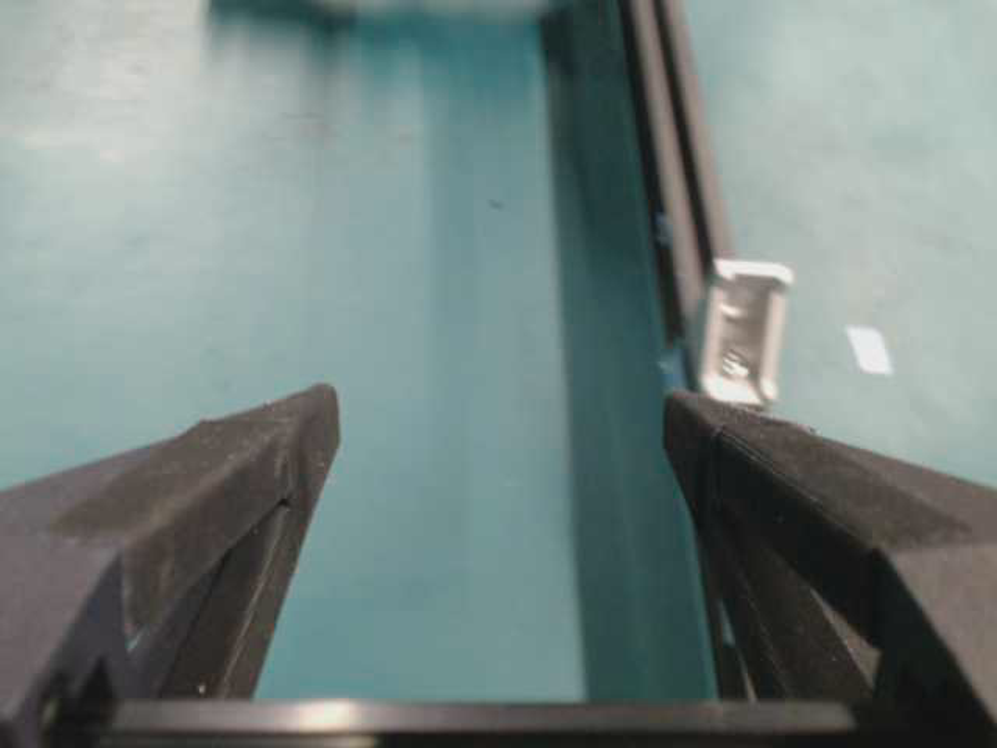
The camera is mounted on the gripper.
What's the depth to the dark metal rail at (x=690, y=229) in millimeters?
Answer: 301
